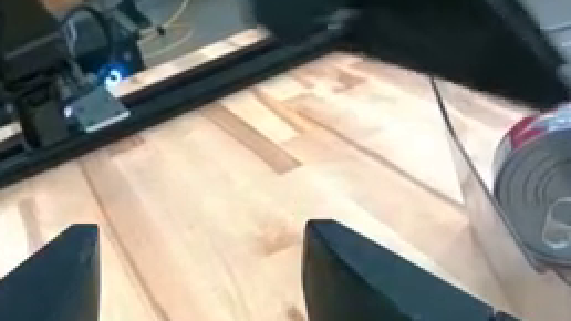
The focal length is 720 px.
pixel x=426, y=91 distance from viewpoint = 0.69 m
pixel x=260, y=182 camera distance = 0.60 m
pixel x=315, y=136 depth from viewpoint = 0.66 m
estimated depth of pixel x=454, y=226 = 0.50 m
